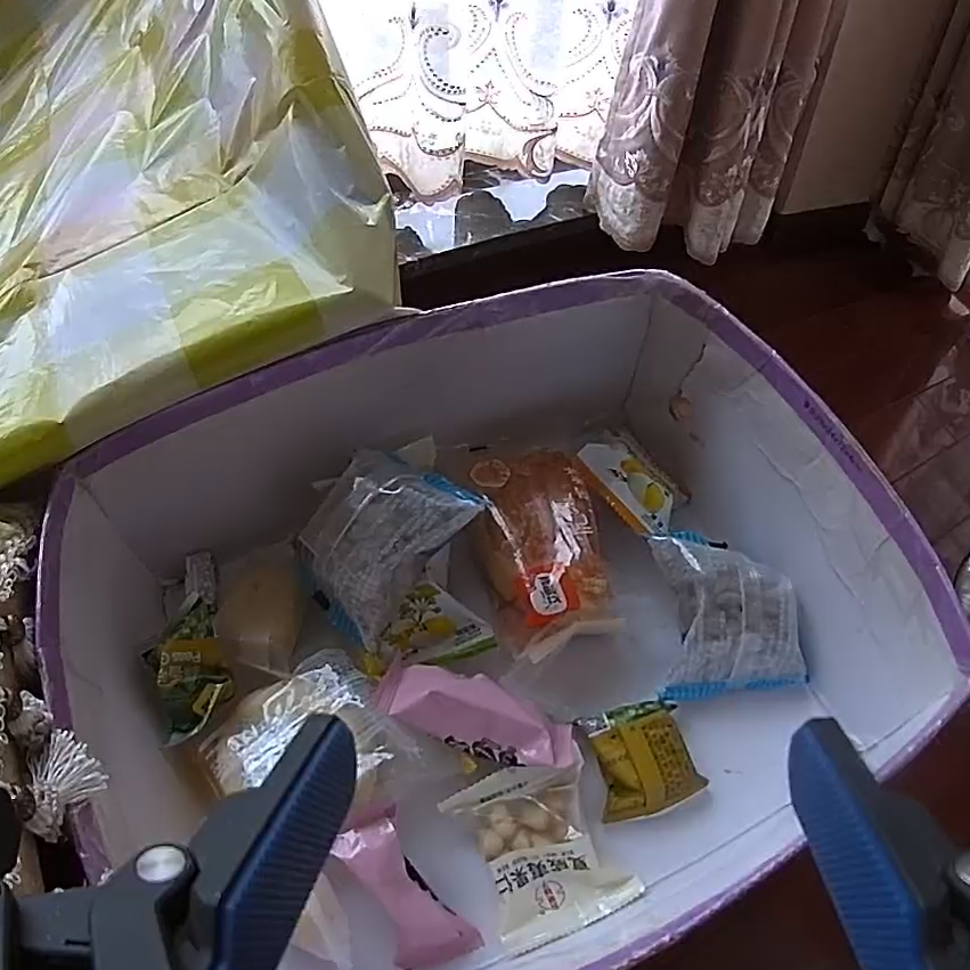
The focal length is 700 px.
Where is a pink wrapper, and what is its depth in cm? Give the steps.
Location: (472, 714)
Endpoints: (387, 672), (573, 757)
Size in the image = √((573 - 387)² + (757 - 672)²) = 205 px
True size ≈ 8.3 cm
Depth = focal length · true size / size in the image = 700 · 8.3 / 205 = 28.3 cm
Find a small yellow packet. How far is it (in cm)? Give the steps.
Location: (636, 744)
Endpoints: (601, 769), (687, 748)
Size in the image = √((687 - 601)² + (769 - 748)²) = 89 px
True size ≈ 3.8 cm
Depth = focal length · true size / size in the image = 700 · 3.8 / 89 = 29.9 cm
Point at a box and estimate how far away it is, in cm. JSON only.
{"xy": [219, 471], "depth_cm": 28.7}
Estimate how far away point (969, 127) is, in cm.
103.3
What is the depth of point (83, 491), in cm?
24.2
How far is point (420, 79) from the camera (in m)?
0.887
